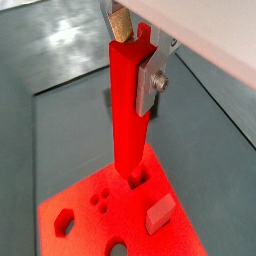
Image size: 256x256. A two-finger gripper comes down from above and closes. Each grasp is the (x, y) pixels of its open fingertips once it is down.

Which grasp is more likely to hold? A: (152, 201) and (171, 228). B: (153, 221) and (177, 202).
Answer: A

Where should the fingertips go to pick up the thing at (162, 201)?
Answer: [[151, 202], [166, 232]]

